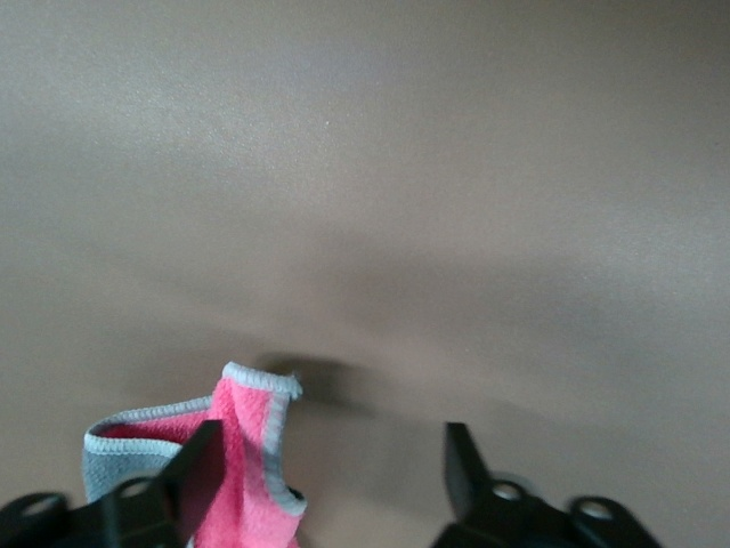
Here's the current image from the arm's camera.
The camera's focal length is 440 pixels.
> What's the horizontal offset of the towel @ (245, 458) from the tool tip in this view, in millimeters? Digits only. Use signs: + is right.
-32
> Give the depth of the towel @ (245, 458) relative to the camera. Report lengths in millimeters. Digits only.
154
